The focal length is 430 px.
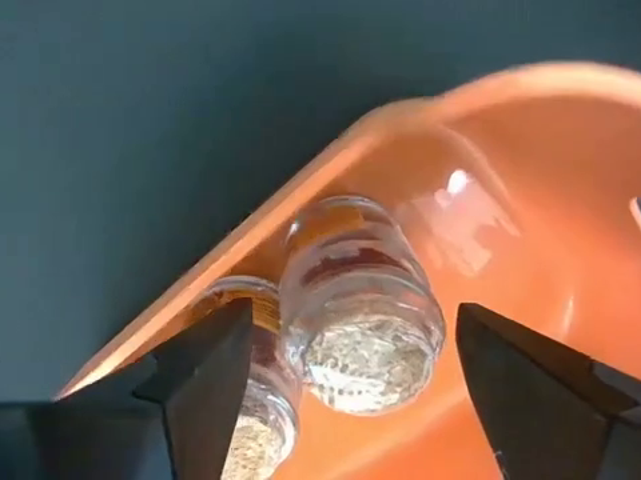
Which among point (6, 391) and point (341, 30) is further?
point (6, 391)

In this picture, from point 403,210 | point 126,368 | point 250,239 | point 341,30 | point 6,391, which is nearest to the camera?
point 126,368

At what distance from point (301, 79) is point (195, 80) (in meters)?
0.031

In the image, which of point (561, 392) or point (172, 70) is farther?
point (172, 70)

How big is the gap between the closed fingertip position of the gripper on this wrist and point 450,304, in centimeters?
6.3

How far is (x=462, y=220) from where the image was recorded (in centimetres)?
14.4

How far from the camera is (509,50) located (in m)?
0.126

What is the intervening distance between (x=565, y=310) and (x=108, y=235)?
6.43 inches

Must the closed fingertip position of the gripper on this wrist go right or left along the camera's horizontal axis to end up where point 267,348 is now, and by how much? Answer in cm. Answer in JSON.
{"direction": "left", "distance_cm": 2.5}

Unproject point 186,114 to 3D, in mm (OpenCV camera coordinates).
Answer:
(-40, -38, 129)

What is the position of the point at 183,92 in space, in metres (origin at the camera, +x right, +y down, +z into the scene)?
(-0.040, -0.043, 0.126)

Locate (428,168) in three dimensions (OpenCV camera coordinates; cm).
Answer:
(3.4, -2.2, 13.6)

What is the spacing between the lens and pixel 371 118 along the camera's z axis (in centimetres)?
13.1

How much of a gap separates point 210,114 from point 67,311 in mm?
91

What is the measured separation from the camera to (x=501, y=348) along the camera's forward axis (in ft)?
0.277

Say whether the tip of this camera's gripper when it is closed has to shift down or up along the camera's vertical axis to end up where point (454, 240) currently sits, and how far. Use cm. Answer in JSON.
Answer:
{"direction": "up", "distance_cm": 1.9}

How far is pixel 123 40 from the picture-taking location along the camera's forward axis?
11.9cm

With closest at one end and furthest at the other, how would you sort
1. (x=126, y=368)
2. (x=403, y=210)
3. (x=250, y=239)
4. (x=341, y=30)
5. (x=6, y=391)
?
(x=126, y=368) < (x=250, y=239) < (x=341, y=30) < (x=403, y=210) < (x=6, y=391)

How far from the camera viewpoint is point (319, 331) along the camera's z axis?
0.092 metres

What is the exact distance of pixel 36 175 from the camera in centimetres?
13.4

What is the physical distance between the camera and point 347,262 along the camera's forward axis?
10.3 cm

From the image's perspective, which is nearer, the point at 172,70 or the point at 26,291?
the point at 172,70

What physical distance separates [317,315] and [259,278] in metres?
0.051

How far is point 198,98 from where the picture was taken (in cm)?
12.7

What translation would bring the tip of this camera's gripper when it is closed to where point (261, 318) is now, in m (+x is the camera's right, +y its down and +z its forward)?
(-0.027, 0.004, 0.016)

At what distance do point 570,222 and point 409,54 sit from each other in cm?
7.1
